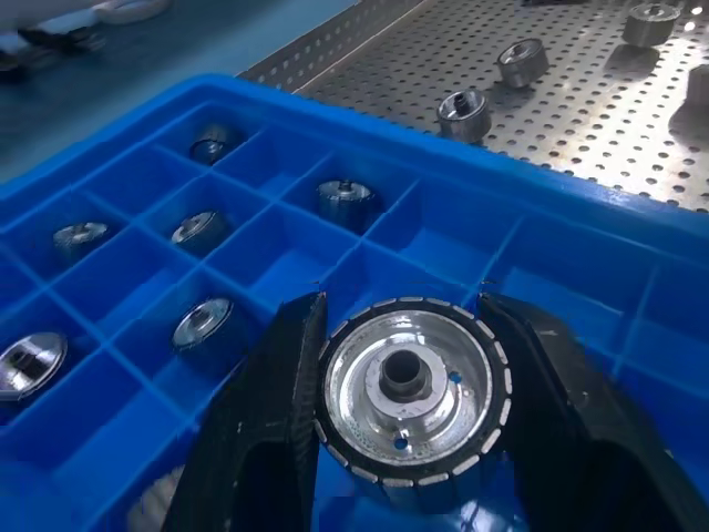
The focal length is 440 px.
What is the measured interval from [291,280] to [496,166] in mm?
117

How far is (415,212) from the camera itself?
0.754 feet

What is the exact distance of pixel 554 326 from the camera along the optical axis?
0.079 m

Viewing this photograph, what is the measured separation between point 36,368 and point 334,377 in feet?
0.554

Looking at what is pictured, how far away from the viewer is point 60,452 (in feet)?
0.579

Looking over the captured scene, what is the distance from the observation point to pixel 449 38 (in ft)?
1.423

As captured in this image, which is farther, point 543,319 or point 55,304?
point 55,304

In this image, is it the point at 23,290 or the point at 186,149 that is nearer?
the point at 23,290

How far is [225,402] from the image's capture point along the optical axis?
6.7cm

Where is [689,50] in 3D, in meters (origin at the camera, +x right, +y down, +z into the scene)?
(0.284, -0.187, 0.363)

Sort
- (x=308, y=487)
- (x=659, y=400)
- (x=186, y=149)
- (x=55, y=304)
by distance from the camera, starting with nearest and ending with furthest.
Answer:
1. (x=308, y=487)
2. (x=659, y=400)
3. (x=55, y=304)
4. (x=186, y=149)

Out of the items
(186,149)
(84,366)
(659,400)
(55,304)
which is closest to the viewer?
(659,400)

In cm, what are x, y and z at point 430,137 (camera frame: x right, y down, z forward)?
(3.8, -6.6, 21.6)

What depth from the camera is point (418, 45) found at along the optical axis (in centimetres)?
43.1

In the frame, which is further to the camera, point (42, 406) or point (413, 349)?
point (42, 406)

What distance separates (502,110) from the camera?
1.108 feet

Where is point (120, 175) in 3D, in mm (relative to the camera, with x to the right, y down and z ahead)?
(-141, -57, 259)

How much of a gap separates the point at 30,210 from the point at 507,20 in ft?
1.490

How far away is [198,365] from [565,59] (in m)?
0.391

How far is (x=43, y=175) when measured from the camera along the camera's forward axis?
0.230 meters

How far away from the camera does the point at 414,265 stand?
18.7 cm

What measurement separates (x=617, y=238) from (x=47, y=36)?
68.3 cm

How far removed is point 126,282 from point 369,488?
20.1 cm
